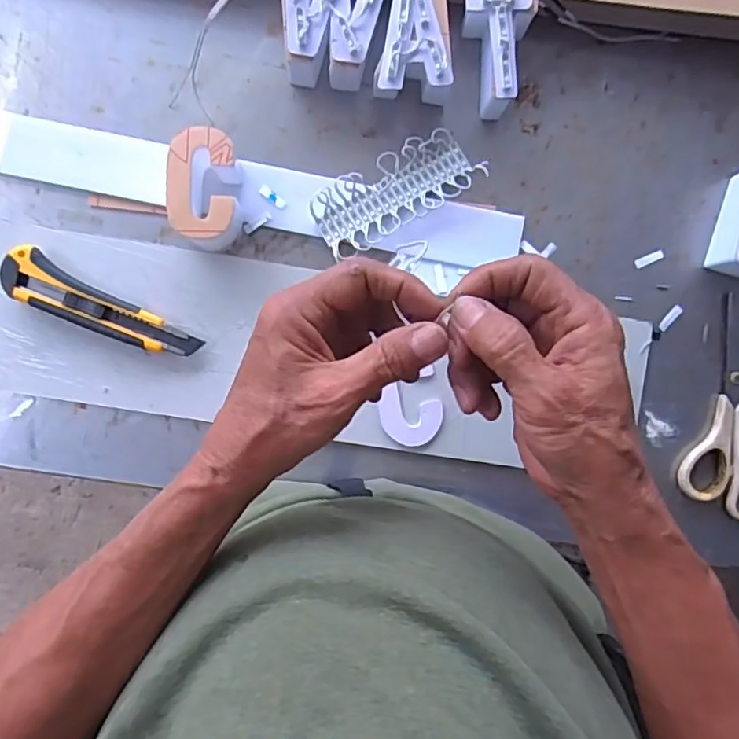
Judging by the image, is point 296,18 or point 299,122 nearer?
point 296,18

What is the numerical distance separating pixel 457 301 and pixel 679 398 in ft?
1.072

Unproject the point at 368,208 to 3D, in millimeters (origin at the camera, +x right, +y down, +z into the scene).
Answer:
(-1, -132, 489)

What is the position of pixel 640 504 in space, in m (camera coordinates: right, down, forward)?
(0.127, 0.063, 0.280)

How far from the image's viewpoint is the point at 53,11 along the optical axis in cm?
49.4

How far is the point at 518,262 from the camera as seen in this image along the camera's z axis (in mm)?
288

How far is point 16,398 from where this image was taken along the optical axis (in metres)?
0.488

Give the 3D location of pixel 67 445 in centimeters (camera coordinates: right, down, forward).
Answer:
(-24.9, 6.2, 49.0)

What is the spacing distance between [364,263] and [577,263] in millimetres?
285

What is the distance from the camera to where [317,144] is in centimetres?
50.0

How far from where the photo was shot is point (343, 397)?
0.935ft

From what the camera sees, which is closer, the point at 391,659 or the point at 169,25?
the point at 391,659

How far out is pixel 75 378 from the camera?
49.1cm

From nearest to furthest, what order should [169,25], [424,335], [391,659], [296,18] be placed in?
[391,659]
[424,335]
[296,18]
[169,25]

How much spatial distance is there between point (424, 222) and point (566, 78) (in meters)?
0.178

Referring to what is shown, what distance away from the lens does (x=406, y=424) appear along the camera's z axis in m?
0.500

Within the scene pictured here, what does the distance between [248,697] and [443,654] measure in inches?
3.43

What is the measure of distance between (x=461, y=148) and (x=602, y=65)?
14.5 centimetres

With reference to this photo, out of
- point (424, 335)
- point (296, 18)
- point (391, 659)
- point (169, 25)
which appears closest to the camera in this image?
point (391, 659)

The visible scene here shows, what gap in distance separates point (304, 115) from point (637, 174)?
0.946 ft

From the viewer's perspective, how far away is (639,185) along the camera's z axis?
509mm

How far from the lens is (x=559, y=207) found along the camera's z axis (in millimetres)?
508

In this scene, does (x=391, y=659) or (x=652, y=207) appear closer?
(x=391, y=659)
